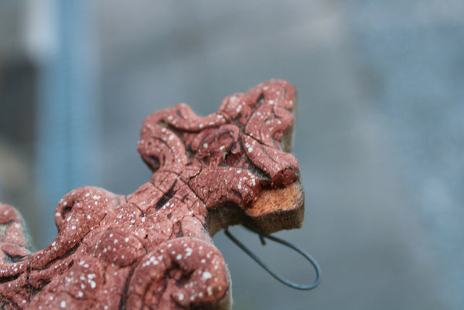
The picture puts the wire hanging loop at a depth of one hundred forty-four millimetres.
